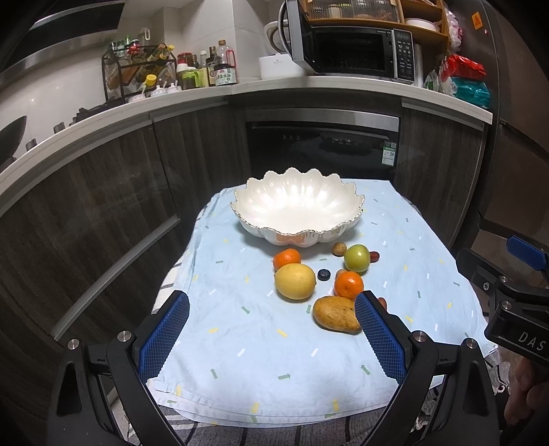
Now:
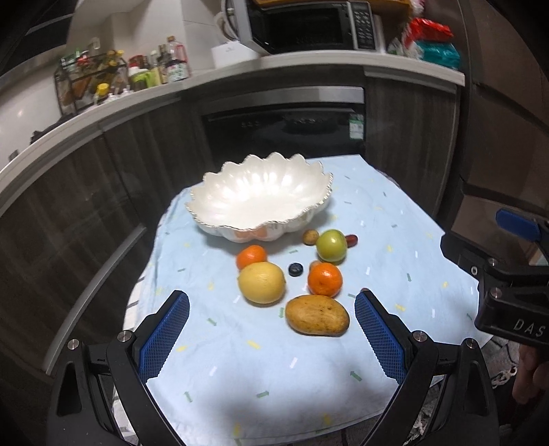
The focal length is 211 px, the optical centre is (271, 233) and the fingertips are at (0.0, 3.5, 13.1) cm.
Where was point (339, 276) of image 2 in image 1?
[362, 284]
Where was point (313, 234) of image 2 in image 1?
[342, 246]
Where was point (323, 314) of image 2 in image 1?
[345, 313]
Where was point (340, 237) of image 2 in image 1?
[366, 252]
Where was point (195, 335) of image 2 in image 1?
[228, 319]
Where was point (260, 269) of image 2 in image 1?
[296, 268]
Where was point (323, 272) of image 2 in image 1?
[349, 278]
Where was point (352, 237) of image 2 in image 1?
[375, 254]
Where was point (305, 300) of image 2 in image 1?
[332, 300]
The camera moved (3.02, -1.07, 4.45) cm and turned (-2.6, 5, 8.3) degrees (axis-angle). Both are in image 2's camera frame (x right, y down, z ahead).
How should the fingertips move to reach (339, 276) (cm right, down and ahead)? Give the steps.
In image 1: (362, 284)
Lens distortion: too large to triangulate
Estimated depth ≈ 24.9 cm
Right of the camera ≈ 8.4 cm
Down from the camera ≈ 5.3 cm
Offset = (right, down, depth) − fingertips = (8.4, 5.3, 24.9) − (0.0, 3.5, 13.1) = (8.4, 1.8, 11.8) cm
If I closed now, would that point be between the fingertips? no
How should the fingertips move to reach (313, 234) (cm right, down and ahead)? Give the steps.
In image 1: (342, 246)
Lens distortion: small
Without the rotation = (342, 246) rotated by (2.6, -5, -8.3) degrees = (322, 227)
Disparity in x = 322 − 313 = 9 px, too small to triangulate
Estimated depth ≈ 33.3 cm
Right of the camera = (x − centre x) × depth / focal length = (313 − 271) × 33.3 / 211 = 6.6 cm
Down from the camera = (y − centre y) × depth / focal length = (234 − 233) × 33.3 / 211 = 0.2 cm
Offset = (right, down, depth) − fingertips = (6.6, 0.2, 33.3) − (0.0, 3.5, 13.1) = (6.6, -3.3, 20.2) cm
If I closed now, would that point be between the fingertips? no
